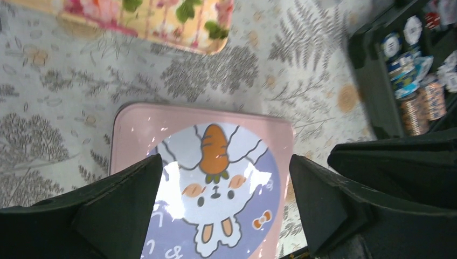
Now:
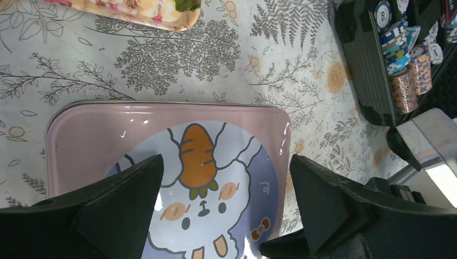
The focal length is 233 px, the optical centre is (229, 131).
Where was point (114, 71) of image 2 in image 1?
[159, 81]
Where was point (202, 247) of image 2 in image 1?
[211, 224]
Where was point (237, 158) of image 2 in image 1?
[246, 156]
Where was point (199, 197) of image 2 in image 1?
[213, 182]
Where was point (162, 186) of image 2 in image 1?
[186, 168]
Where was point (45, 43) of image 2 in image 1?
[116, 60]
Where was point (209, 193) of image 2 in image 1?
[221, 180]
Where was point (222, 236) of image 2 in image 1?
[229, 218]
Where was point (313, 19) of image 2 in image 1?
[326, 47]
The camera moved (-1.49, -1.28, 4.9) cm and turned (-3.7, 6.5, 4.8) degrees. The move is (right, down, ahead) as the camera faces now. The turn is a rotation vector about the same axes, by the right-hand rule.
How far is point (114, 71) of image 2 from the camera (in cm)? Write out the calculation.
Same point in image 1: (159, 81)
Lens distortion: small
With the camera's turn undone = (159, 81) rotated by (3.7, -6.5, -4.8) degrees = (123, 70)
Shift in x = 123 - 114 = 9 px, too small to triangulate
Depth by eye ~ 18.1 cm
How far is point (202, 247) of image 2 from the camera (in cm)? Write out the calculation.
Same point in image 1: (211, 224)
Lens distortion: small
With the camera's turn undone = (211, 224) rotated by (3.7, -6.5, -4.8) degrees = (192, 210)
Shift in y = 210 - 247 = -37 px
Pixels from centre = 210 - 131 = 79 px
Depth = (focal length * move down - pixels from centre * move ahead) / shift = (233 * (-1.28) - 79 * 4.9) / (-37) = (-298.24 - 387.1) / (-37) = -685.34 / (-37) = 18.5 cm
